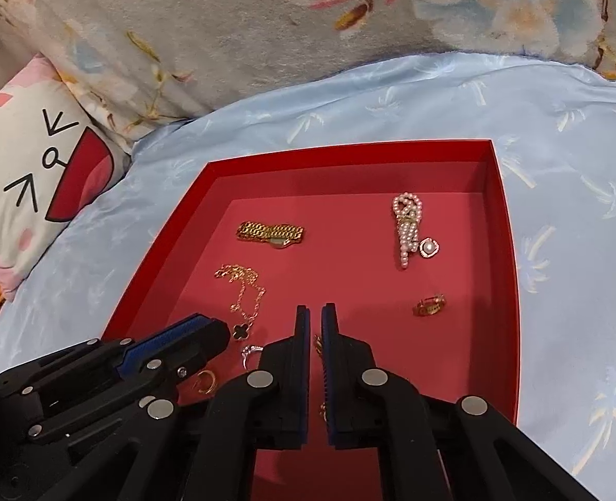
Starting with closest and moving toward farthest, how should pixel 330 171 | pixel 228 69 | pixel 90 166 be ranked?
pixel 330 171, pixel 228 69, pixel 90 166

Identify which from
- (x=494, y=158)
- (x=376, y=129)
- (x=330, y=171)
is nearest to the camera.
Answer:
(x=494, y=158)

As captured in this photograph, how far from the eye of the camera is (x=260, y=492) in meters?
0.141

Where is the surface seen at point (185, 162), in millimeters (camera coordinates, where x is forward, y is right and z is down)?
(361, -151, -106)

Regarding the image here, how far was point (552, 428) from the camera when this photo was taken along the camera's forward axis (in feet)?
0.359

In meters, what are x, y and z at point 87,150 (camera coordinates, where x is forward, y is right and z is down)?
(0.463, -0.407, -0.179)

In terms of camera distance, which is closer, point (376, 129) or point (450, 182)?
point (450, 182)

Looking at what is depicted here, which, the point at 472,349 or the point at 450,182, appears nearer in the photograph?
the point at 472,349

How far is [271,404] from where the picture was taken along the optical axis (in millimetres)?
74

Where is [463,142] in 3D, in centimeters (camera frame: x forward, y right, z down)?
(19.0, 10.5, -7.2)

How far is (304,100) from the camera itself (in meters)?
0.347

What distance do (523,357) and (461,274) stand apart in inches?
2.64

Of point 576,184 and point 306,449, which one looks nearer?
point 306,449

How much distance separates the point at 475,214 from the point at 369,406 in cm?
18.2

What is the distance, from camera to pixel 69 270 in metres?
0.354

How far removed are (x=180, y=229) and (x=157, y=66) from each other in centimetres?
30.3

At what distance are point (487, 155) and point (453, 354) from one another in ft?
0.439

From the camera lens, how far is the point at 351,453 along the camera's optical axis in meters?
0.144

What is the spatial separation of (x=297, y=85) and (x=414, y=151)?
21.7cm

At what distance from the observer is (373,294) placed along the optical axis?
0.200 metres

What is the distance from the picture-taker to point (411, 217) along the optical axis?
0.707ft

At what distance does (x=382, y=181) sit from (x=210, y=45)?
0.299 m

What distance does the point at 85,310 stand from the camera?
28.7 cm
